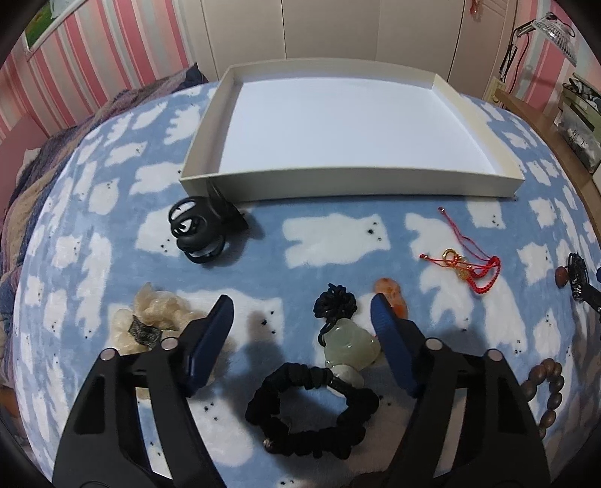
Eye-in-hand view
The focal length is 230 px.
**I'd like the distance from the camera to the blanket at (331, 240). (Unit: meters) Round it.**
0.16 m

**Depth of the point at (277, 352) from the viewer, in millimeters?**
127 mm

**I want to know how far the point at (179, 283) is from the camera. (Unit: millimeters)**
148 mm

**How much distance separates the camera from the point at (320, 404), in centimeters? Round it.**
11 cm

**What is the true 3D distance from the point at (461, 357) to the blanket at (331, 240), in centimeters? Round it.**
12 cm

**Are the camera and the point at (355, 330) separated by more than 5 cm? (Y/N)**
Y

